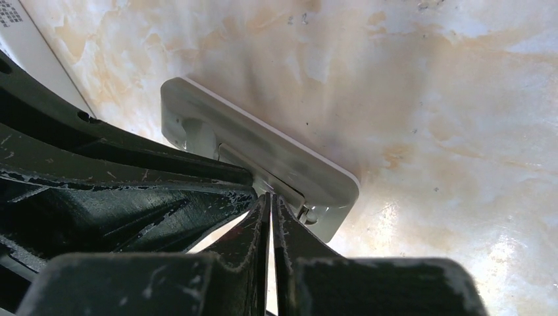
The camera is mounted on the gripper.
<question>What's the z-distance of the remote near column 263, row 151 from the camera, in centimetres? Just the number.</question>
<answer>14.9</answer>
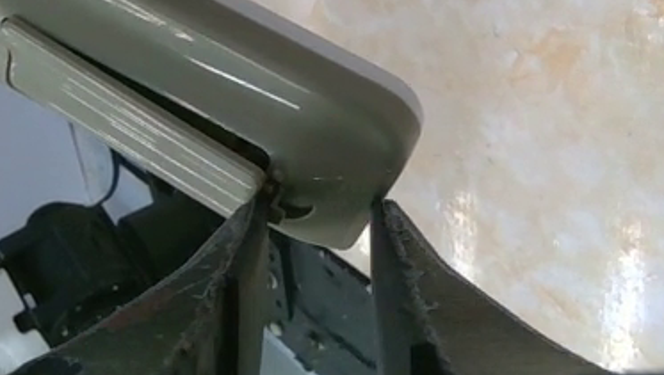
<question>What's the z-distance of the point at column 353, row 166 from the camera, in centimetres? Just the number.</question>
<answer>13.7</answer>
